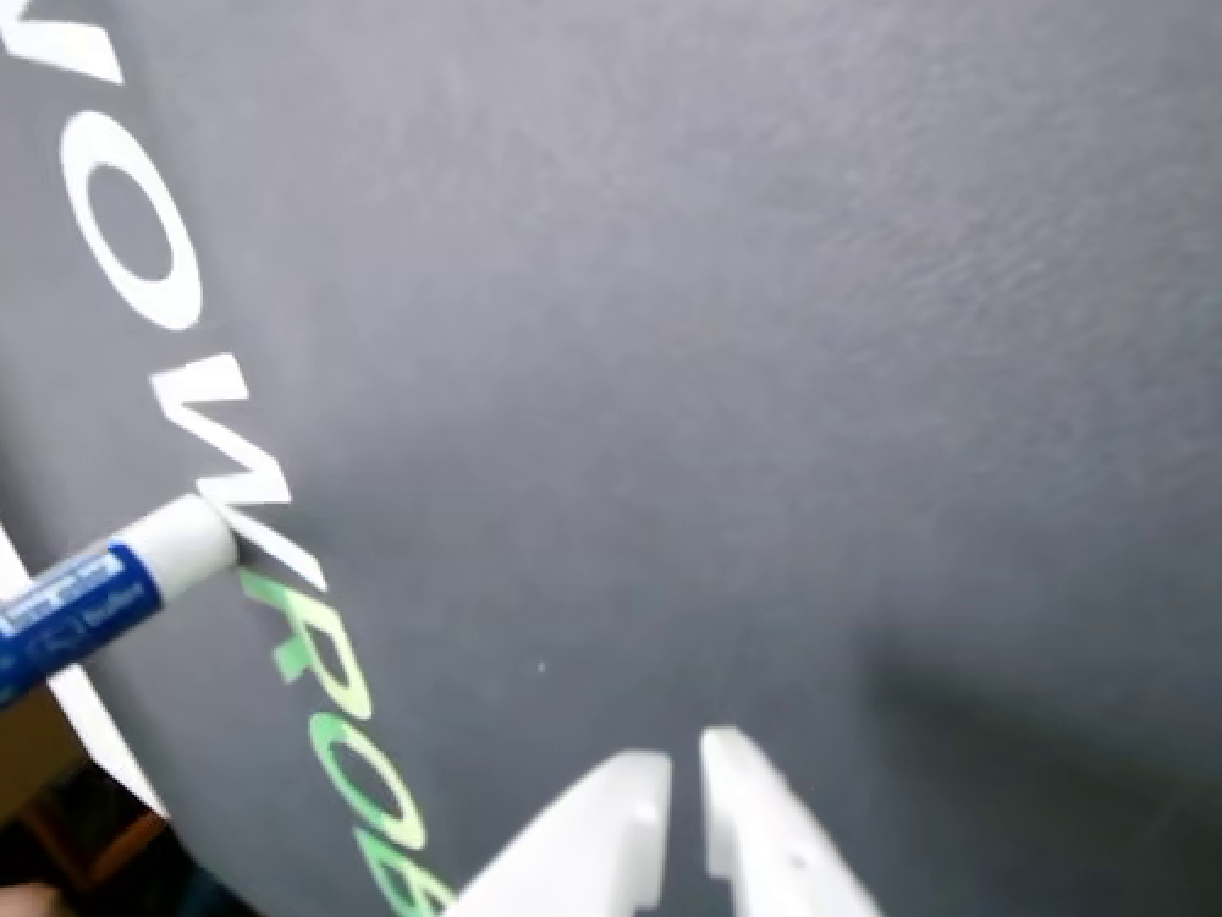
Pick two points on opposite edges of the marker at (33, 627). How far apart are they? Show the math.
True size ≈ 1.6 cm
Edge pixels: (14, 597), (60, 670)
Apparent size = √((60 - 14)² + (670 - 597)²) = 86 px
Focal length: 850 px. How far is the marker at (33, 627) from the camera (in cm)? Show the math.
Distance = focal length · true size / apparent size = 850 · 1.6 / 86 = 15.8 cm
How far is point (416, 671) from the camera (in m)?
0.16
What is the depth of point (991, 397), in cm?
7.2
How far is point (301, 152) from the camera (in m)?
0.11
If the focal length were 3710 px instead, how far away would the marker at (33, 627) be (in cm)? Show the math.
Distance = focal length · true size / apparent size = 3710 · 1.6 / 86 = 69.0 cm
